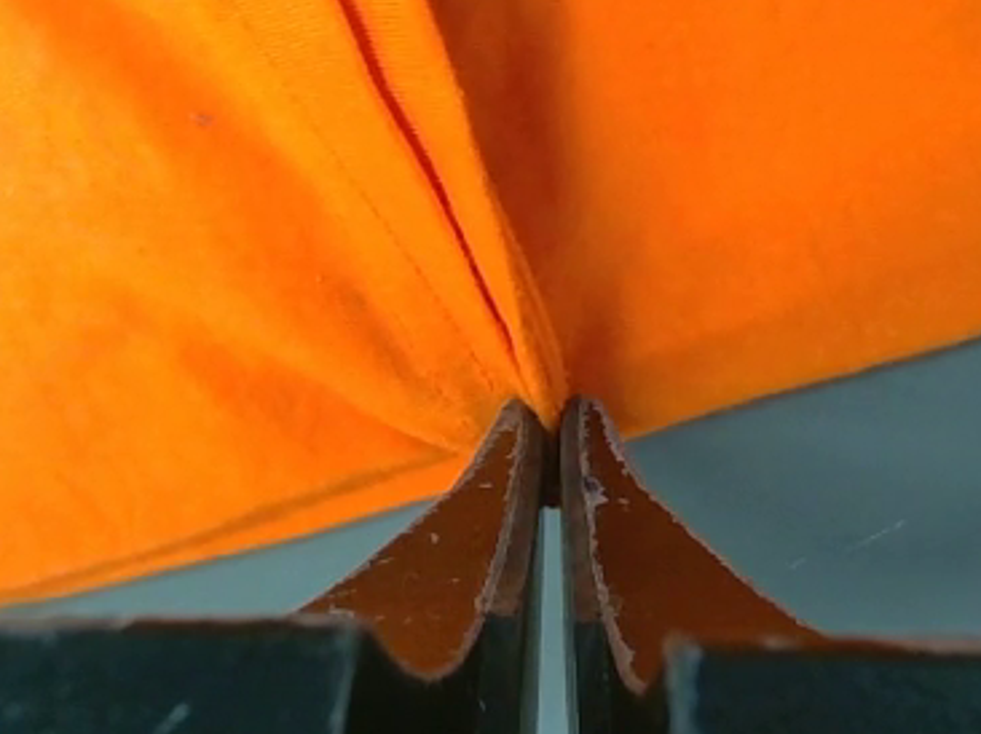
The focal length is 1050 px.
(1) Need depth of the cloth at pixel x=127, y=36 from the camera. Give it in cm. Answer in JSON.
Solution: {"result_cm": 15.3}
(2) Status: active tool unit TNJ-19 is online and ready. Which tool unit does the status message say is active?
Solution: TNJ-19
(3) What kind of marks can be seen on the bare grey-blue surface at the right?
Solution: Light, thin scratches
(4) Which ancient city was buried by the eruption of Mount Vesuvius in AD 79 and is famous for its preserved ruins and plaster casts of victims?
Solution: Pompeii
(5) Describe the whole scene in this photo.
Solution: A bright orange piece of fabric fills the upper part of the view, with folds running down to a point near the middle. The tips of two gripper jaws meet the fabric there, and a plain grey-blue surface lies behind.
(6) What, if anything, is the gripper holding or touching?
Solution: It is pinching the edge of an orange cloth between its two tips.
(7) How far does the cloth at pixel x=127, y=36 sit to either side of the jaws? Give it in cm. Answer in JSON. Use signs: + is left.
Solution: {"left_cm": 6.3}
